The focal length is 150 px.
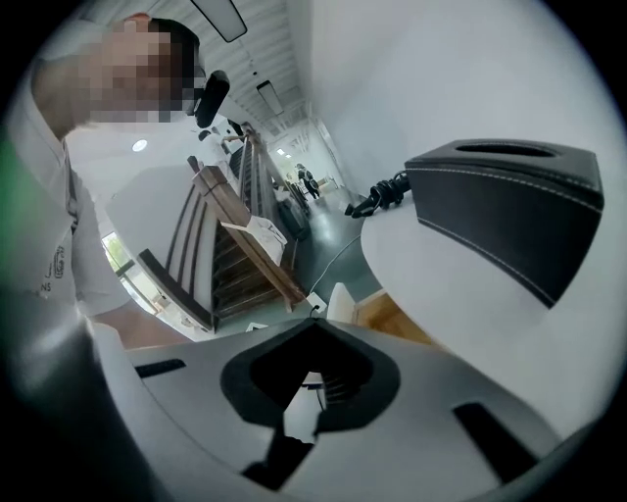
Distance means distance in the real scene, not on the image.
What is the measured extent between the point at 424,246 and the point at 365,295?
3.273 feet

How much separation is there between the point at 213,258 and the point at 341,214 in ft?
7.608

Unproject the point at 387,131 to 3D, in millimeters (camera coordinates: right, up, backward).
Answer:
(520, 829, -847)

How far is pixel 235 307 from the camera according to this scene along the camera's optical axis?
1.550 meters

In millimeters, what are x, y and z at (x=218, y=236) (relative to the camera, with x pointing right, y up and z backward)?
(-1706, 170, -2335)

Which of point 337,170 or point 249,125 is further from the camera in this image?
point 337,170

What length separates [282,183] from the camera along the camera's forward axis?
2630 mm

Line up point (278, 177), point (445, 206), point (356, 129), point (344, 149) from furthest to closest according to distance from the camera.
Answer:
point (278, 177)
point (344, 149)
point (356, 129)
point (445, 206)

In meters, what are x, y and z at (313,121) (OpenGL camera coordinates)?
(-0.062, 2.975, -2.885)

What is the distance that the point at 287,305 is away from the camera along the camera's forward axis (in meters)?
1.283

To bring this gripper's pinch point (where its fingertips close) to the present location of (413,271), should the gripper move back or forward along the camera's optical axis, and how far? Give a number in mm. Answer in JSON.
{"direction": "forward", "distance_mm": 42}

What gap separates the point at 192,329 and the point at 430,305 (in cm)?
279.2

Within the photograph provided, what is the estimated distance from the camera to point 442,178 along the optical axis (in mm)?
117

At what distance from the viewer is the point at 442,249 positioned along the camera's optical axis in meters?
0.145

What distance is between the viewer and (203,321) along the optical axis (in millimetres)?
1478

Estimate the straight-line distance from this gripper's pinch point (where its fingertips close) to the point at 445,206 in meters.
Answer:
0.184

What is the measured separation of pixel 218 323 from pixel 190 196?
7.238 ft

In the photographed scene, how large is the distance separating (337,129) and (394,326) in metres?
2.407

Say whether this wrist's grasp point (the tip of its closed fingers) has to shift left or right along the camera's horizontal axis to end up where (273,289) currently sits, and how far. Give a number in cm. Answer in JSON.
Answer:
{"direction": "left", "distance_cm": 42.0}

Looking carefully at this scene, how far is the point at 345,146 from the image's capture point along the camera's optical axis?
6.424ft

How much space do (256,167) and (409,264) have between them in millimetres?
2199

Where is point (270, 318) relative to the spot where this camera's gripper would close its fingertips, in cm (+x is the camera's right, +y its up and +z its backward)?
(-42.2, -63.6, -119.6)

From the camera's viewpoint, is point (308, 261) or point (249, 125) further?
point (249, 125)

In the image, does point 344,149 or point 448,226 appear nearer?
point 448,226

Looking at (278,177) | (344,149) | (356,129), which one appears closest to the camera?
(356,129)

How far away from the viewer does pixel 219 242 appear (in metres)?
2.180

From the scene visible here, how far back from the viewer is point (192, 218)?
2029mm
